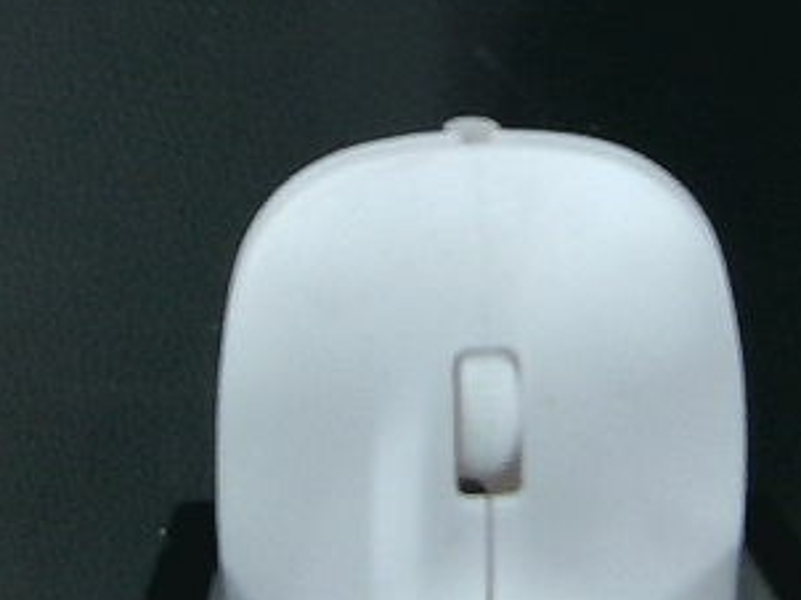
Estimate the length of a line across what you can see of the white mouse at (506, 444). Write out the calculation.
True size ≈ 5.9 cm
Edges: (219, 428), (744, 458)
Size in the image = sqrt((744 - 219)^2 + (458 - 428)^2) = 526 px
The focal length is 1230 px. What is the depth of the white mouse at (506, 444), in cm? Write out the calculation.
Depth = focal length * true size / size in the image = 1230 * 5.9 / 526 = 13.8 cm
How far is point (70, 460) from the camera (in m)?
0.202
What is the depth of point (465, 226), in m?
0.136
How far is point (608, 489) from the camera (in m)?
0.139
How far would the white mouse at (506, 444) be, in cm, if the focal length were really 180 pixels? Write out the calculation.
Depth = focal length * true size / size in the image = 180 * 5.9 / 526 = 2.0 cm
